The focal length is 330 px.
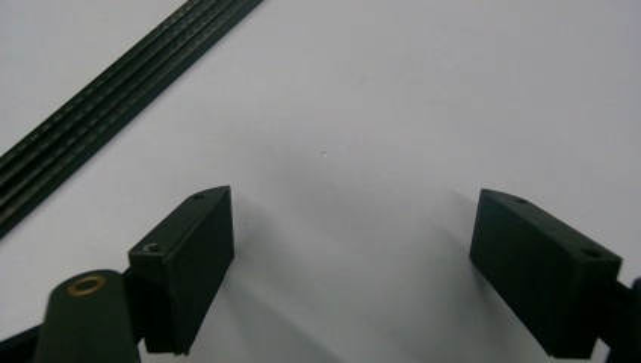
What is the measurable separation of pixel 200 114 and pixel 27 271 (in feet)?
0.24

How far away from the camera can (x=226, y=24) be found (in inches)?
5.75

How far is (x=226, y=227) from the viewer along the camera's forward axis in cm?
8.5

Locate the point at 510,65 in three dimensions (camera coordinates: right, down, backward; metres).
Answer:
(0.084, -0.051, -0.143)

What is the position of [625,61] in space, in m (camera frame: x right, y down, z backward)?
(0.136, -0.054, -0.146)

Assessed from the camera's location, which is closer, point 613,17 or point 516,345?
point 516,345

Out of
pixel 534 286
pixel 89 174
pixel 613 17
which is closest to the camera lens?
pixel 534 286

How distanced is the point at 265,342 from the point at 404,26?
144 millimetres

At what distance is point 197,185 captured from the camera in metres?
0.12

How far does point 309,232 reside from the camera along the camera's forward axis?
0.356ft

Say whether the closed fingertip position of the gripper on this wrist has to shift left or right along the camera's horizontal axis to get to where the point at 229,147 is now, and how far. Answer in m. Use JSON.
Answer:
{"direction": "left", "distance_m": 0.043}

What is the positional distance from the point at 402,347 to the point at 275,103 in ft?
0.32

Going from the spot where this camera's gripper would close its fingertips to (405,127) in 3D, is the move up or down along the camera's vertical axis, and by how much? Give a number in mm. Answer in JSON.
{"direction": "up", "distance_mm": 27}

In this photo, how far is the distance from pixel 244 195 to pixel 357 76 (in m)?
0.07

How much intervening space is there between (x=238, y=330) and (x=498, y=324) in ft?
0.25

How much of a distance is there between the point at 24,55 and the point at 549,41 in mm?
233

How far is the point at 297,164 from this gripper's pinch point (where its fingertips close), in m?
0.02

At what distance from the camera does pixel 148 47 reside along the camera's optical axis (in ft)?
0.45

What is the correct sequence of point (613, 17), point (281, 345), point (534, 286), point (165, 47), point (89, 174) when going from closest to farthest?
point (534, 286), point (281, 345), point (89, 174), point (165, 47), point (613, 17)

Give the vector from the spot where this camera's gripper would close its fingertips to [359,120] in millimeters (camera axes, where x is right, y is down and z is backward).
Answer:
(6, -30, -16)

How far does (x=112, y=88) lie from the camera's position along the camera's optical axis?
0.422ft

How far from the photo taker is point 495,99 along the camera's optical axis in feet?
0.44

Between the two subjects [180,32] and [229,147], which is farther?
[180,32]

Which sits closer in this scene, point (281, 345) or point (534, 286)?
point (534, 286)

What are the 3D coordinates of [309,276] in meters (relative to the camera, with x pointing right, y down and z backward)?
(-0.003, 0.030, -0.103)

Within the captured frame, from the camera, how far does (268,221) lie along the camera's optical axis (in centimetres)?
11.0

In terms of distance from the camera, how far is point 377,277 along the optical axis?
0.10 metres
